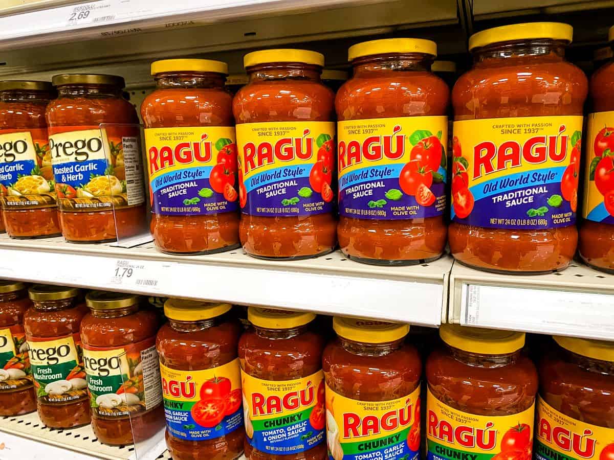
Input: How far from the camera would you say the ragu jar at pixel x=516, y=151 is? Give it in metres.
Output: 0.430
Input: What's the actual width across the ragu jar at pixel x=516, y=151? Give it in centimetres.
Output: 8.7
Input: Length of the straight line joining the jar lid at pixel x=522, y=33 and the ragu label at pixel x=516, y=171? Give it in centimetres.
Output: 9.2
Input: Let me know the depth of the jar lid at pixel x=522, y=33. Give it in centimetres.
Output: 42.2
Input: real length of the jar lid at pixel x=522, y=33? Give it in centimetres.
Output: 7.0
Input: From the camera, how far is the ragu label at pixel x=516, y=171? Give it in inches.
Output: 17.0
